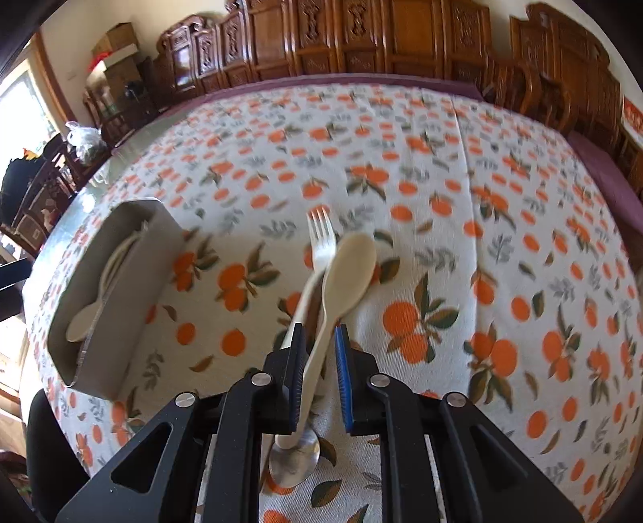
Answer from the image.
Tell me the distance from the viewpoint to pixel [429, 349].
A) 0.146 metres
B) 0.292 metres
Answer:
A
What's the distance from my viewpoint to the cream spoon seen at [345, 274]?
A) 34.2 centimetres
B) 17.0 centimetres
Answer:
B
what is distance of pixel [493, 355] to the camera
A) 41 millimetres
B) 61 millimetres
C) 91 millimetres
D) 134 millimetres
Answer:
D
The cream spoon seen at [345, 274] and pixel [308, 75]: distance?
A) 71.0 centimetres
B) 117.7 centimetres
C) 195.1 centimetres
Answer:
B
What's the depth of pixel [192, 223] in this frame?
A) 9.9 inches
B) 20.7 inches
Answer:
A
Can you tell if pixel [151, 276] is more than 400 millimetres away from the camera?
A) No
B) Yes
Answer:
A
